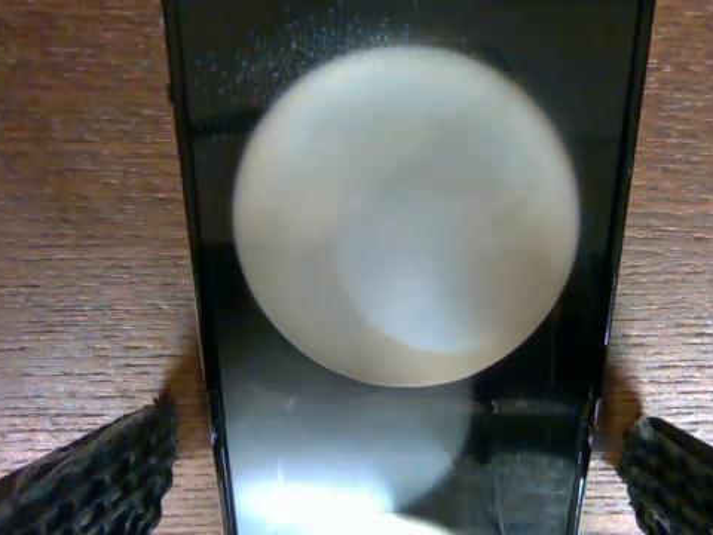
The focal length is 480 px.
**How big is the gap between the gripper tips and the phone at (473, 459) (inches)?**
0.6 inches

